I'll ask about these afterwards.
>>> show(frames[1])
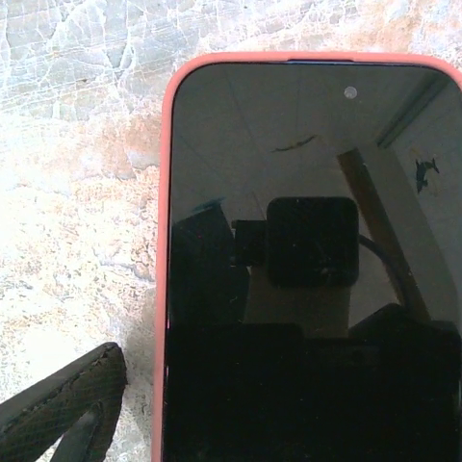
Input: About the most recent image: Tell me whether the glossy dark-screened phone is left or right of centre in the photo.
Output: right
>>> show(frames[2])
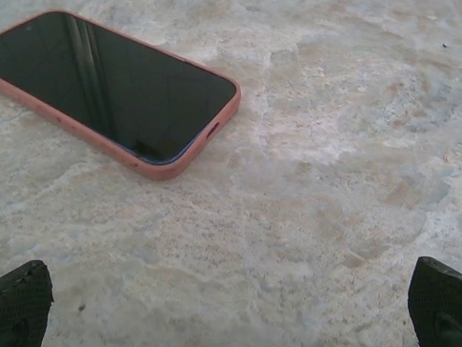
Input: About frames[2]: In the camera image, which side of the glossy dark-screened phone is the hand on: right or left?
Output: right
